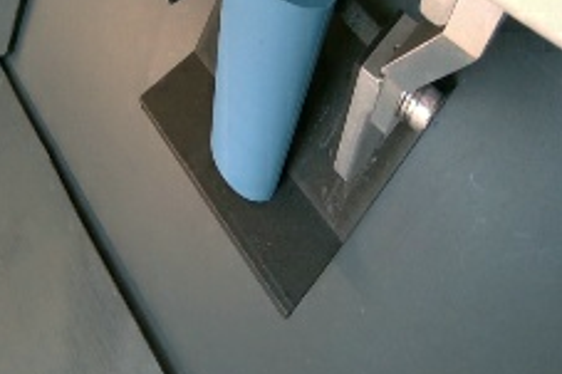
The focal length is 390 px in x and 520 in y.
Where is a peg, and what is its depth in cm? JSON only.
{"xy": [266, 63], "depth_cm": 13.2}
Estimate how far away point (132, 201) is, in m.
0.284
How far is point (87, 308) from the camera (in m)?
0.282
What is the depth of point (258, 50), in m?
0.130
